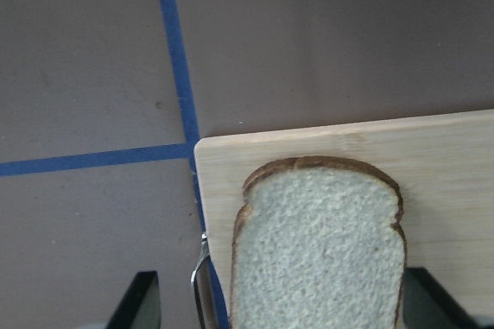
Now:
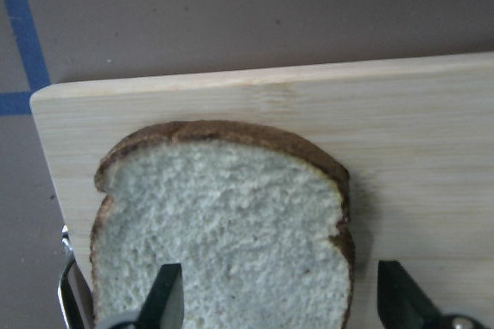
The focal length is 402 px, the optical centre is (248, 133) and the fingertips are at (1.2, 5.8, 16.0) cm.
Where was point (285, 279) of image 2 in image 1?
[362, 255]
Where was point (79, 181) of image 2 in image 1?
[221, 200]
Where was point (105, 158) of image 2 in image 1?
[250, 181]
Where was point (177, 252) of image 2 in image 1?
[291, 241]
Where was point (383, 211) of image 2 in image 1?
[419, 210]
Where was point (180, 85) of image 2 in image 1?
[292, 136]
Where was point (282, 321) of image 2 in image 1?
[359, 286]
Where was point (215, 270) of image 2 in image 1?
[316, 252]
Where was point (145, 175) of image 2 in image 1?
[274, 191]
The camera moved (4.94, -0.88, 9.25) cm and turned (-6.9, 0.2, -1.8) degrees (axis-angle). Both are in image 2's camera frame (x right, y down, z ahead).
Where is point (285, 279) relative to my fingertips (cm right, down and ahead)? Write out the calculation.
Same point in image 1: (362, 255)
Lens distortion: small
Corrected for the turn = (362, 255) rotated by (6.9, -0.2, 1.8) degrees = (354, 207)
Shift in y = 207 - 279 = -72 px
Pixels from centre = 207 - 133 = 74 px
Depth = (focal length · move down - pixels from centre · move ahead) / shift = (402 · (-0.88) - 74 · 9.25) / (-72) = (-353.76 - 684.5) / (-72) = -1038.26 / (-72) = 14.4 cm
Right of the camera = (x - centre x) · depth / focal length = (285 - 248) · 14.4 / 402 = 1.3 cm
Down from the camera = (y - centre y) · depth / focal length = (279 - 133) · 14.4 / 402 = 5.2 cm
From the fingertips = (right, down, depth) - fingertips = (1.3, 5.2, 14.4) - (1.2, 5.8, 16.0) = (0.1, -0.6, -1.6) cm
If I closed now, would that point be between the fingertips? yes
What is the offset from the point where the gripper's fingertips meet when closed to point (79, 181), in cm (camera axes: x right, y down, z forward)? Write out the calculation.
Same point in image 1: (221, 200)
Lens distortion: small
Corrected for the turn = (221, 200) rotated by (6.9, -0.2, 1.8) degrees = (219, 150)
Shift in x = 219 - 79 = 140 px
Pixels from centre = 219 - 248 = -29 px
Depth = (focal length · move right - pixels from centre · move ahead) / shift = (402 · 4.94 - (-29) · 9.25) / 140 = (1985.88 - (-268.25)) / 140 = 2254.13 / 140 = 16.1 cm
Right of the camera = (x - centre x) · depth / focal length = (79 - 248) · 16.1 / 402 = -6.8 cm
Down from the camera = (y - centre y) · depth / focal length = (181 - 133) · 16.1 / 402 = 1.9 cm
From the fingertips = (right, down, depth) - fingertips = (-6.8, 1.9, 16.1) - (1.2, 5.8, 16.0) = (-8.0, -3.9, 0.1) cm
If I closed now, would that point be between the fingertips? no
